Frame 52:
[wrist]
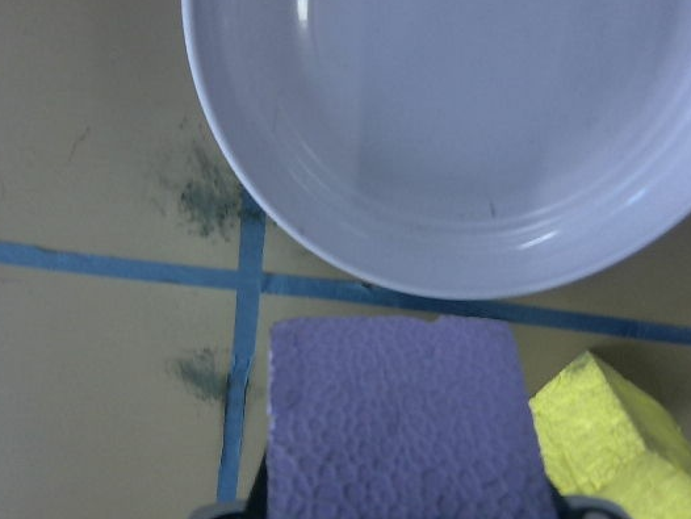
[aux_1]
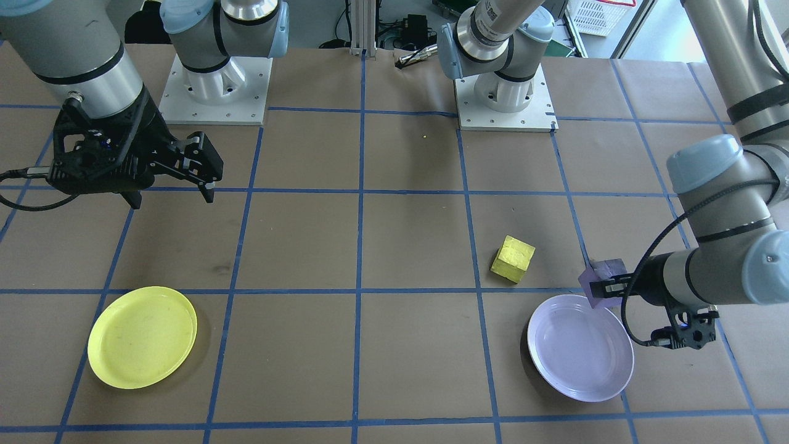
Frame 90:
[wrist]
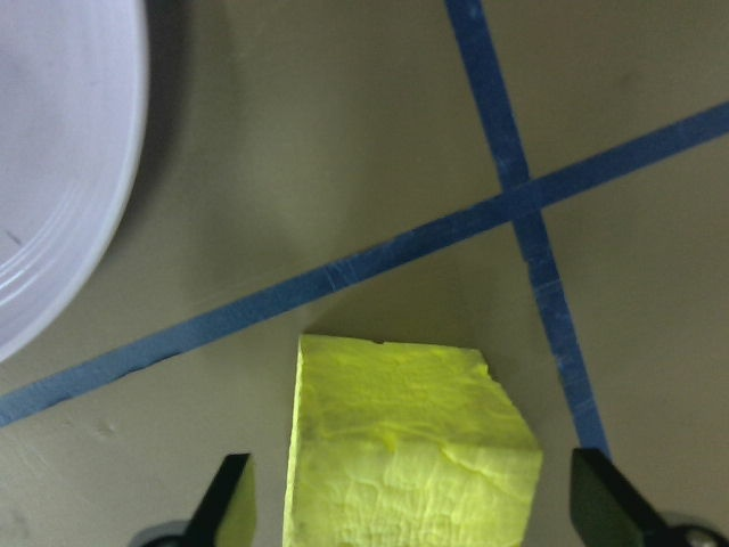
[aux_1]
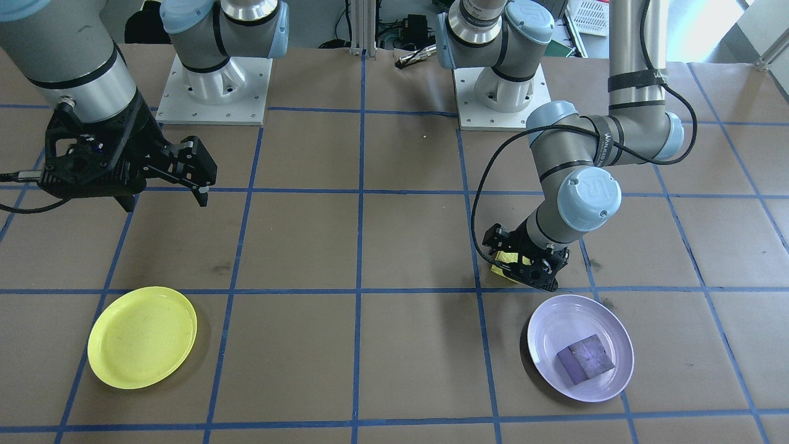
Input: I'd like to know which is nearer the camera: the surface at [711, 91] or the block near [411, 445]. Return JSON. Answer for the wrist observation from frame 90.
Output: {"value": "block near [411, 445]"}
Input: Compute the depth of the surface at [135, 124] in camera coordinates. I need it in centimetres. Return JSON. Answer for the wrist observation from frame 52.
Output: {"value_cm": 23.2}
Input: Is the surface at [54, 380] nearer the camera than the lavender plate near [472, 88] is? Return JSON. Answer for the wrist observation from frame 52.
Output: {"value": false}
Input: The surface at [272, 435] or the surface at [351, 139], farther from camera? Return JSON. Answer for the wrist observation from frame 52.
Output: {"value": "surface at [351, 139]"}
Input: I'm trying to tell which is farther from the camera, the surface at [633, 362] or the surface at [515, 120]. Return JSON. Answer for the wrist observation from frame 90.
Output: {"value": "surface at [633, 362]"}
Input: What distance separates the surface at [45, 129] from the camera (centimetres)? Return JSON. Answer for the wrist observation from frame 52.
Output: {"value_cm": 23.2}
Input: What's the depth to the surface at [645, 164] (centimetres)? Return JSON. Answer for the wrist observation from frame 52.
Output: {"value_cm": 23.0}
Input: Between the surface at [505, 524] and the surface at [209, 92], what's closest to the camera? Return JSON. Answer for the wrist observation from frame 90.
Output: {"value": "surface at [505, 524]"}
